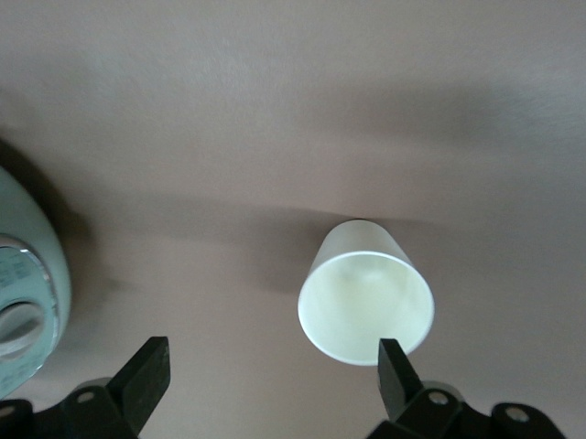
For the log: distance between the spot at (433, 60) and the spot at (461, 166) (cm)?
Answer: 7.4
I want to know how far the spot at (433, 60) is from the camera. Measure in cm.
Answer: 22.8
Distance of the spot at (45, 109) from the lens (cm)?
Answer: 27.0
